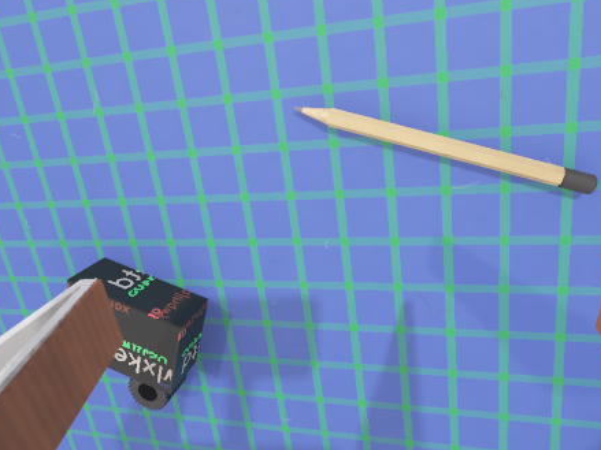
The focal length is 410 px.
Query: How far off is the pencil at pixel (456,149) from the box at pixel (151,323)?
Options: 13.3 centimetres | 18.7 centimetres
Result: 18.7 centimetres
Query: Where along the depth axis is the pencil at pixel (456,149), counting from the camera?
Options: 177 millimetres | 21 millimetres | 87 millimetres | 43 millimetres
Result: 177 millimetres
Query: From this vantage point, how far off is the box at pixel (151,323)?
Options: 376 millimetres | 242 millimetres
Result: 242 millimetres
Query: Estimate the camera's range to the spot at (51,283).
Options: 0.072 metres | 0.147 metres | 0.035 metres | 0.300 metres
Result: 0.300 metres
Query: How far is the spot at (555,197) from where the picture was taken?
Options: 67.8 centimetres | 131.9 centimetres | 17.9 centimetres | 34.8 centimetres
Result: 17.9 centimetres
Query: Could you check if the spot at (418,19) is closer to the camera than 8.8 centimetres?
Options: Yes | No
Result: No
